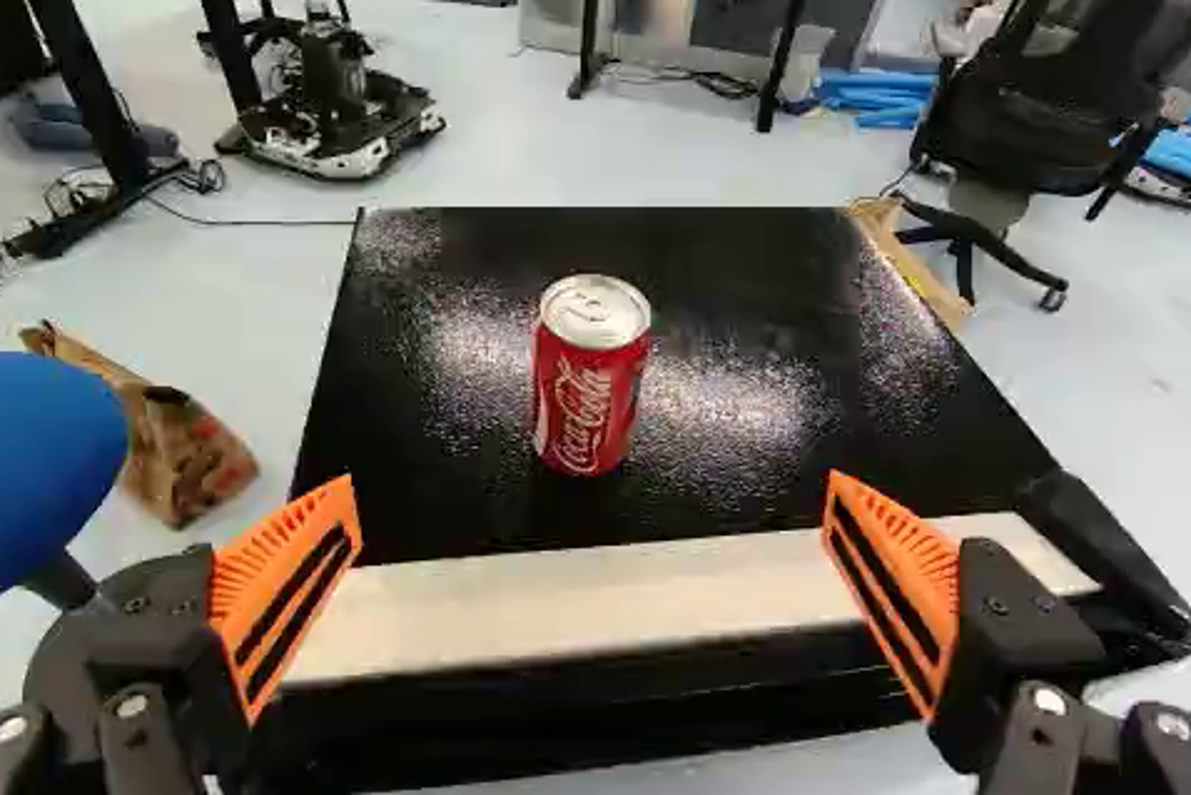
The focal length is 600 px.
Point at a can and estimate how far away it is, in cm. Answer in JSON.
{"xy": [566, 407], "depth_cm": 30.0}
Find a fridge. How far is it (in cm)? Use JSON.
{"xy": [437, 462], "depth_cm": 34.3}
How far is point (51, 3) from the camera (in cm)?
139.2
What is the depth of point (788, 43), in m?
2.48
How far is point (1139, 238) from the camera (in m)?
2.28
